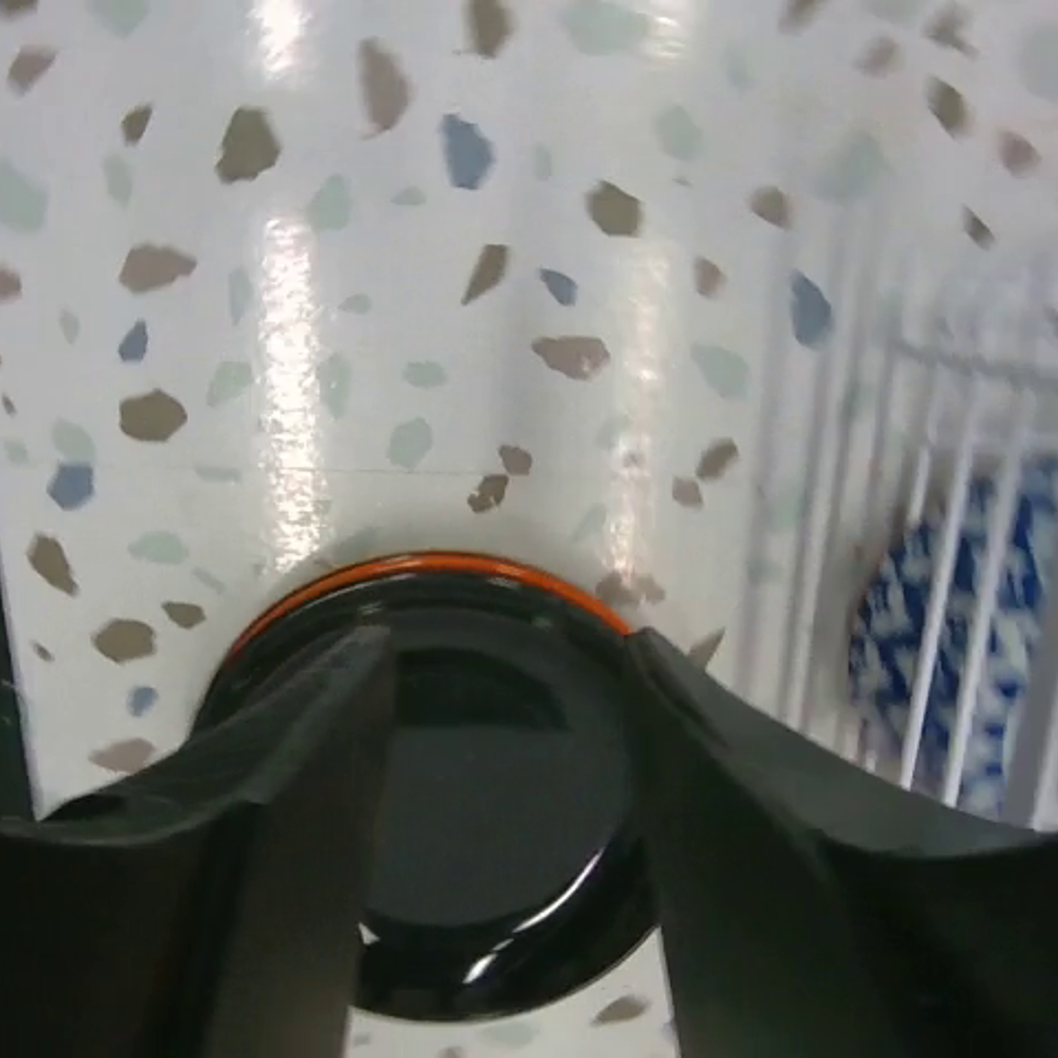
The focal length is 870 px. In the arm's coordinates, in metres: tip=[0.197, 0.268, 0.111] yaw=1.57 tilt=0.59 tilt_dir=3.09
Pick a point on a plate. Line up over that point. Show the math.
Plate: pixel (497, 838)
Spot straight below the gripper: (498, 496)
Offset right in the image ≈ -0.001 m
Offset up in the image ≈ -0.107 m
Image right, in the arm's axes = (cos(yaw), sin(yaw)) = (cos(1.57), sin(1.57)) = (0.001, 1.000)
Image up, in the arm's axes = (-sin(yaw), cos(yaw)) = (-1.000, 0.001)
Move = offset right × image right + offset up × image up = -0.001 × (0.001, 1.000) + (-0.107) × (-1.000, 0.001) = (0.107, -0.001) m
Goal = tip + move = (0.197, 0.268) + (0.107, -0.001) = (0.304, 0.267) m
Length of the move = √(0.107² + (-0.001)²) = 0.107 m
Lined up before the move (within 0.02 m)? 0.107 ≥ 0.02, so no
